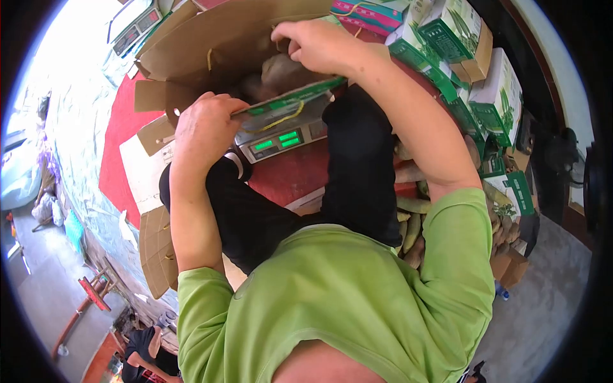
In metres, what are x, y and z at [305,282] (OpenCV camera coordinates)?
(0.005, 0.118, 0.233)

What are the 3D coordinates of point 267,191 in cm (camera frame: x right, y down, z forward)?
(-12.2, 0.5, 71.8)

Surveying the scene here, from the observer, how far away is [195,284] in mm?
231

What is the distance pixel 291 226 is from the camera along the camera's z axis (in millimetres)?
460

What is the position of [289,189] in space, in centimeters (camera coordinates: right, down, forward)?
(-4.1, -0.2, 72.6)

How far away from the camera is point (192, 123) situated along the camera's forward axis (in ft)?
0.64

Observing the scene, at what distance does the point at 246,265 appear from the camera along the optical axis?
394 millimetres

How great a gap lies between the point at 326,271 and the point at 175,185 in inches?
8.61

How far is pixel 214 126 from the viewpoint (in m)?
0.20

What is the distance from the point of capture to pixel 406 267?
0.25 metres

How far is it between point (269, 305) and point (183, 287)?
0.14m

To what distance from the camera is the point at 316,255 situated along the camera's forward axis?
278 mm

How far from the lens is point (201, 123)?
19.3 centimetres

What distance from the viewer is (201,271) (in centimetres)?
25.6

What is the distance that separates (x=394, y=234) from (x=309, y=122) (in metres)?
0.40
